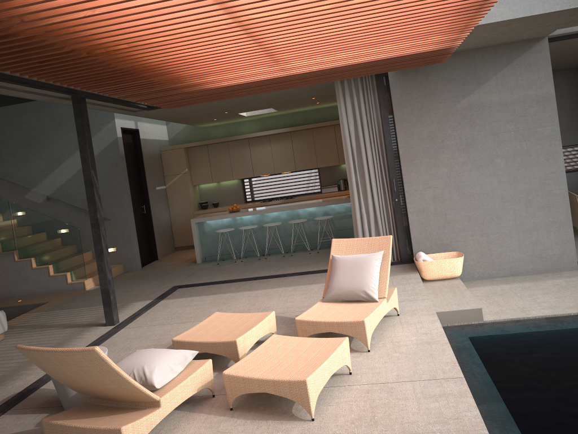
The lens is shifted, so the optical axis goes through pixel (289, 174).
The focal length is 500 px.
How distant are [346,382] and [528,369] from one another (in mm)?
1666

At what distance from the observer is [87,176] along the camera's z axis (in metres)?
6.30

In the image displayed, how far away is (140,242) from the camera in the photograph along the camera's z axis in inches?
428

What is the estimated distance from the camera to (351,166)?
25.3 ft

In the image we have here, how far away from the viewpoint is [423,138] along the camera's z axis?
7.19 m

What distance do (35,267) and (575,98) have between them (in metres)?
11.8

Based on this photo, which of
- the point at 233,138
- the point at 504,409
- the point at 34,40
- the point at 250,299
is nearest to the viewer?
the point at 34,40

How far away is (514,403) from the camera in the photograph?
148 inches

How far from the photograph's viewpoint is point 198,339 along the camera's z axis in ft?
14.7

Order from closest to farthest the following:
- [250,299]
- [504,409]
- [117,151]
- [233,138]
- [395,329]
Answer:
1. [504,409]
2. [395,329]
3. [250,299]
4. [117,151]
5. [233,138]

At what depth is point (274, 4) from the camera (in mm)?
3270

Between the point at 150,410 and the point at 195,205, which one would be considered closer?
the point at 150,410

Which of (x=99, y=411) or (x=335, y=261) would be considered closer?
(x=99, y=411)

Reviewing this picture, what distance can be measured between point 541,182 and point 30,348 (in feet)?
21.3

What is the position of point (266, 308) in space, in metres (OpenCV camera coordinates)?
(-0.28, 1.65, 6.17)

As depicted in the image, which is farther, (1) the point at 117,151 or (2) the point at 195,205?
(2) the point at 195,205

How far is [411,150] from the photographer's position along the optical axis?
722cm

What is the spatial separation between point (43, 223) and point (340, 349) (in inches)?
282

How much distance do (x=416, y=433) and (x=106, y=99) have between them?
5.47 m

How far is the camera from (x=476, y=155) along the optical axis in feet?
23.3

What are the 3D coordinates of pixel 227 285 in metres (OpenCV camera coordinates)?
(-0.95, 1.72, 7.76)

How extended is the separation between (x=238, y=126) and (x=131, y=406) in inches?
374

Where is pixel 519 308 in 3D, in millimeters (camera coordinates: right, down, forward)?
(2656, 1542, 5759)
